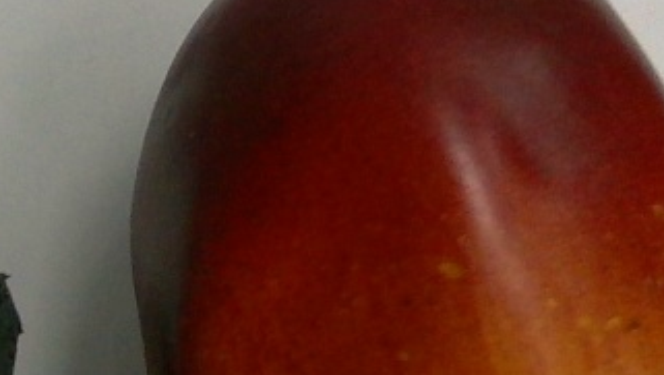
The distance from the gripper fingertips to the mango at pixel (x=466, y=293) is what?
around 0.038 m
